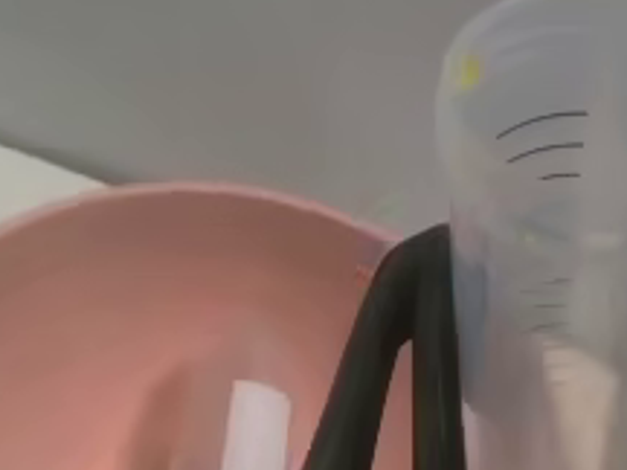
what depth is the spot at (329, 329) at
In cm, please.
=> 24.7 cm
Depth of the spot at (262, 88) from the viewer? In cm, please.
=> 29.0 cm
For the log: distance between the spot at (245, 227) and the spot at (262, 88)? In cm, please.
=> 6.9 cm
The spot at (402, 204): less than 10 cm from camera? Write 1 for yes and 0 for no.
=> 0
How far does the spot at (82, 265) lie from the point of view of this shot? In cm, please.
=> 22.0 cm
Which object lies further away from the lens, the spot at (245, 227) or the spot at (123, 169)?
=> The spot at (123, 169)
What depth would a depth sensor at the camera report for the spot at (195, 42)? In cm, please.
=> 28.5 cm
